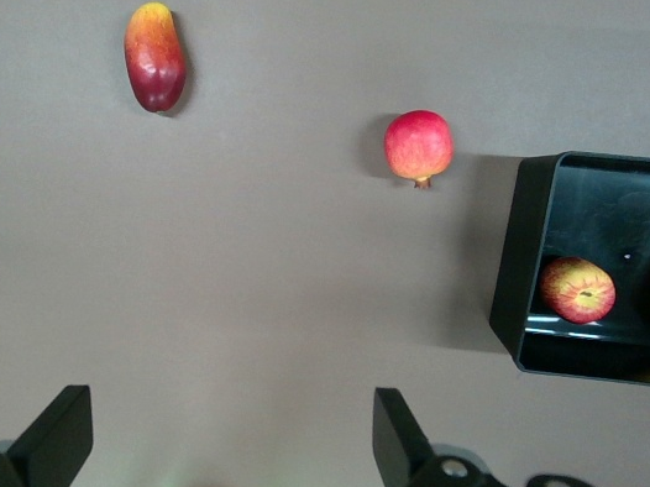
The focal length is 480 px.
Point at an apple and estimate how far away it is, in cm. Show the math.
Location: (578, 288)
Endpoints: (558, 314), (595, 265)
Apparent size = √((595 − 558)² + (314 − 265)²) = 61 px
Actual size ≈ 6.9 cm
Depth = focal length × actual size ÷ apparent size = 480 × 6.9 ÷ 61 = 54.3 cm
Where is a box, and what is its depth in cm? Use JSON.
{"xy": [518, 265], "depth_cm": 55.1}
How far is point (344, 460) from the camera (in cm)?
67.1
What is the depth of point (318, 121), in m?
0.59
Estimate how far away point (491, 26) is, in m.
0.56
